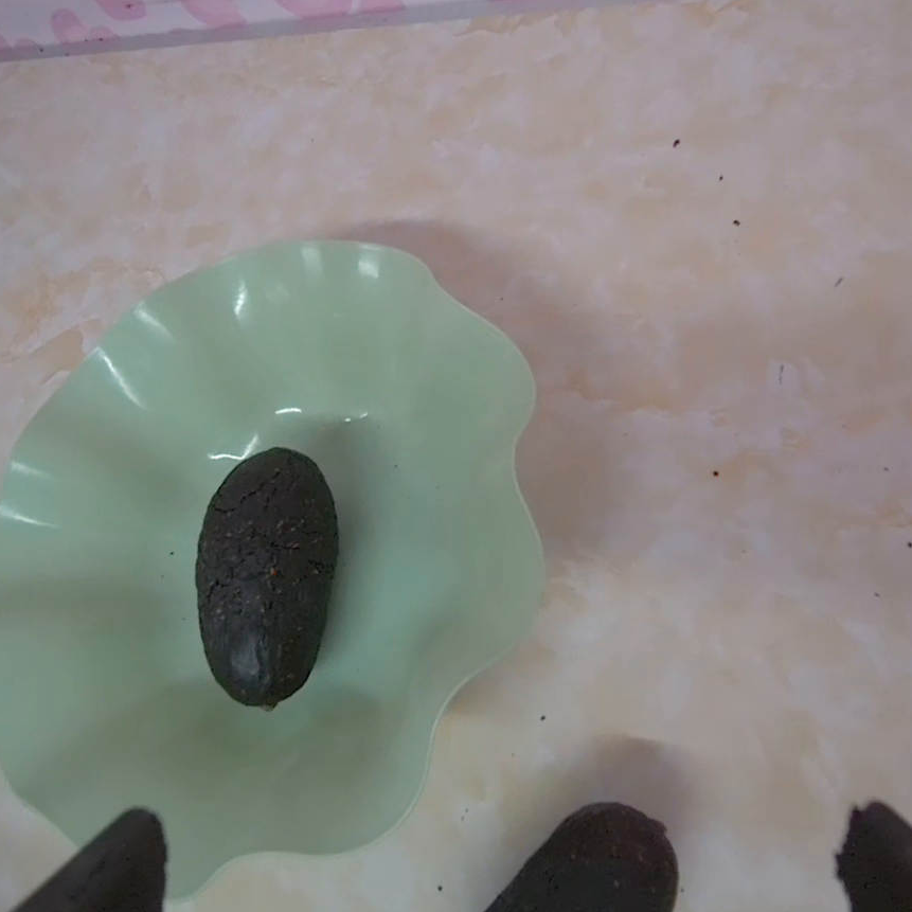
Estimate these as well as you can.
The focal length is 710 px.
> Would the robot find the dark bumpy fruit at (x=266, y=530) too wide for its fingers, which open to 3 cm? (Y/N)
Y
> Assuming the camera doesn't move, which way should the pale green fruit bowl at (x=308, y=344) be pushed sideways so it sits in the horizontal centre of the image?
right
> Given the location of the dark bumpy fruit at (x=266, y=530), what camera-frame translation (left/right, up/down, forward/back) would bring the pale green fruit bowl at (x=308, y=344) to it? Give it in cm.
left 0 cm; down 7 cm; back 5 cm
